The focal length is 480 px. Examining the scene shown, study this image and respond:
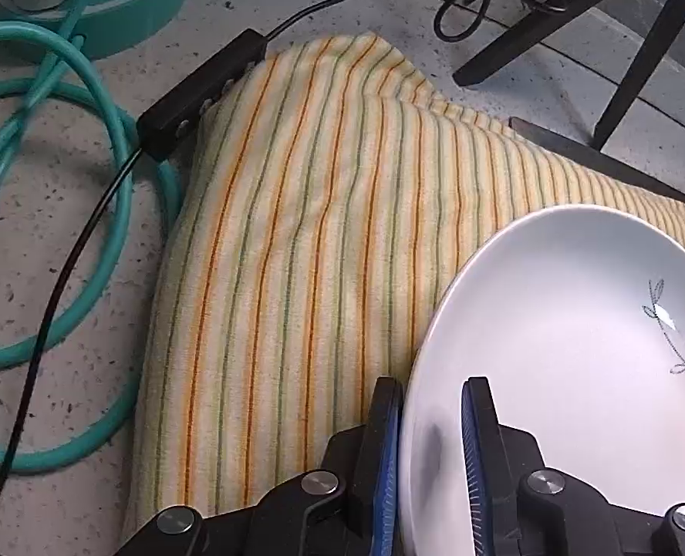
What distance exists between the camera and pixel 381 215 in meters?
0.17

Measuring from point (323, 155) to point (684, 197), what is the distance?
0.30 metres

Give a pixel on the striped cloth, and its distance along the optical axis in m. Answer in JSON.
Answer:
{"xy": [304, 235], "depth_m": 0.156}

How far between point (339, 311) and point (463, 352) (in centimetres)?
4.2

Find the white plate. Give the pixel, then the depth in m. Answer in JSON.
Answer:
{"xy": [582, 342], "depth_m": 0.156}

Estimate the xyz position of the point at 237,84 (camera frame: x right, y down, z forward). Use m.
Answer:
(-0.044, -0.075, 0.174)

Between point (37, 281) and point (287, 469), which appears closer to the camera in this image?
point (287, 469)

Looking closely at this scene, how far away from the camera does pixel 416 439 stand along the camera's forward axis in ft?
0.35

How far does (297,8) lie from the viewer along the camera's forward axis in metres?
0.24

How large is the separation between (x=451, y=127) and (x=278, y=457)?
156 millimetres

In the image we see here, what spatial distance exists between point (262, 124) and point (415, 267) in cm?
7.5

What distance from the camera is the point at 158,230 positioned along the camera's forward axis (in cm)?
17.6

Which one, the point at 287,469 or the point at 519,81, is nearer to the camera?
the point at 287,469

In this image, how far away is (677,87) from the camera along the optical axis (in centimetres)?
30.8

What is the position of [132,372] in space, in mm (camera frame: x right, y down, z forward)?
(-77, 33, 156)

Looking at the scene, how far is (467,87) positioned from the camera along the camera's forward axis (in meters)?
0.26

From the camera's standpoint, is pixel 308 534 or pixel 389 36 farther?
pixel 389 36

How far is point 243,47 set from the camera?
0.18 metres

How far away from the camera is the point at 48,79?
16.2 cm
